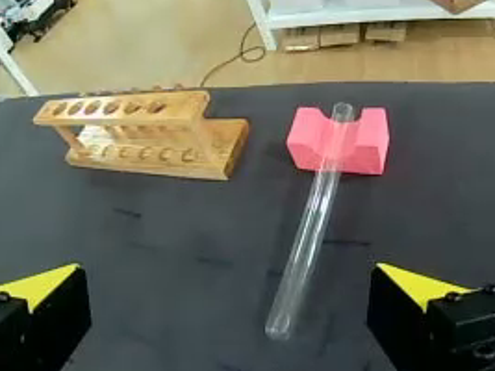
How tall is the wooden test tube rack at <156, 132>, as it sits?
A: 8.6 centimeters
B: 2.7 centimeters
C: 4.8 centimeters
A
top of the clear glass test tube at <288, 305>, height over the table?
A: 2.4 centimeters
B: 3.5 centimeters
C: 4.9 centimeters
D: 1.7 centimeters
B
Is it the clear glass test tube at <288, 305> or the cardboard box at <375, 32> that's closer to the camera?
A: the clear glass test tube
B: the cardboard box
A
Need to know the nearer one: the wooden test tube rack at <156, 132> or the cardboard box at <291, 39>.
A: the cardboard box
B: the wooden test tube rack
B
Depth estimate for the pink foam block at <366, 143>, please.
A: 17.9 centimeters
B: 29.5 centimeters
B
